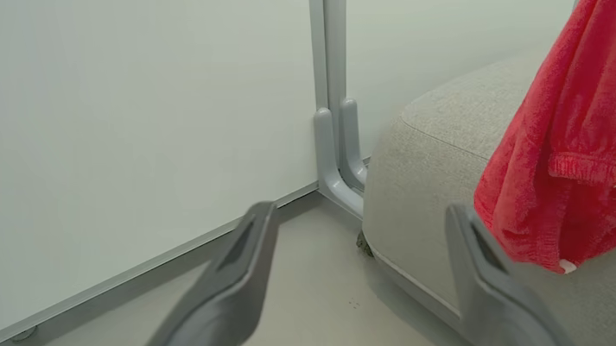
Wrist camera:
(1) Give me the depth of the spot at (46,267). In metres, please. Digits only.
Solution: 0.637
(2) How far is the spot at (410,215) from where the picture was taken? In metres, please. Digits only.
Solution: 0.557
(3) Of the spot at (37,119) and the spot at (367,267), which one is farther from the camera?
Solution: spot at (367,267)
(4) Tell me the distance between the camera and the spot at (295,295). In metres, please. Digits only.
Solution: 0.738
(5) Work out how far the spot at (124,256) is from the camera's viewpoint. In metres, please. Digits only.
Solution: 0.709
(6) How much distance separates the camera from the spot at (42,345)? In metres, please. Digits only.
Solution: 0.689
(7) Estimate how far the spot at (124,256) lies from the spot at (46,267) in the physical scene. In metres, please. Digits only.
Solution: 0.110
